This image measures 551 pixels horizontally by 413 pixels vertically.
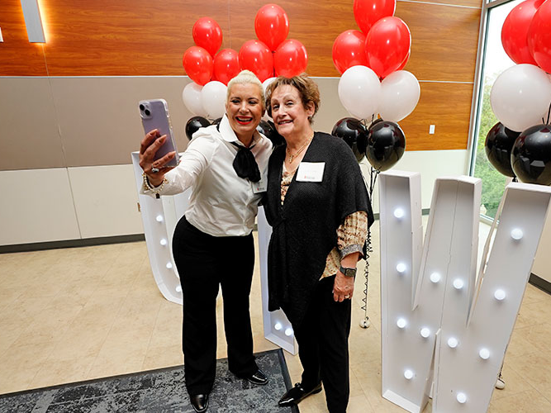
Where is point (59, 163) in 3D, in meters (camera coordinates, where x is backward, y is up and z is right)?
(-3.85, 0.47, -2.36)

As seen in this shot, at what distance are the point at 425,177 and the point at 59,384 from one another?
4418 millimetres

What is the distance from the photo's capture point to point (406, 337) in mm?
1574

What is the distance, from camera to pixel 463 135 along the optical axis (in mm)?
4387

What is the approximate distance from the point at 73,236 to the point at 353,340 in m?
3.45

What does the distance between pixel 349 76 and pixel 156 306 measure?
2274mm

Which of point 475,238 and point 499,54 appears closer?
point 475,238

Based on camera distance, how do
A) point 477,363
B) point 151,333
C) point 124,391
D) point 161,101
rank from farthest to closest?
1. point 151,333
2. point 124,391
3. point 477,363
4. point 161,101

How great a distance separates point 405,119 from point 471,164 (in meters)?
1.26

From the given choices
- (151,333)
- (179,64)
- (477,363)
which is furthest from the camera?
(179,64)

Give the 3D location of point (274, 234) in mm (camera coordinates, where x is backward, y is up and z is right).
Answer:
(-1377, -116, 2)

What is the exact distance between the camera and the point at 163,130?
3.69 feet

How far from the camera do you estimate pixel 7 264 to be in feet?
12.1

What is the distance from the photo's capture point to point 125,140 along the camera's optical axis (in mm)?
3859

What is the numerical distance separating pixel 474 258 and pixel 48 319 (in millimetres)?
2970

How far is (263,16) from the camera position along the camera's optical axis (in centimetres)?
257

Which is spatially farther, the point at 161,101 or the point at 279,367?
the point at 279,367

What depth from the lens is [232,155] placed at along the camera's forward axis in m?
1.39

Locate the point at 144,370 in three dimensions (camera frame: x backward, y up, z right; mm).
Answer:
(-2042, -982, -771)

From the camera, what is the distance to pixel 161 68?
3706 mm

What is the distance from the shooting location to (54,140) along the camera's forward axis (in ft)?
12.4

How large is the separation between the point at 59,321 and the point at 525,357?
326cm

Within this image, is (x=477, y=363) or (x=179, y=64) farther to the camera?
(x=179, y=64)
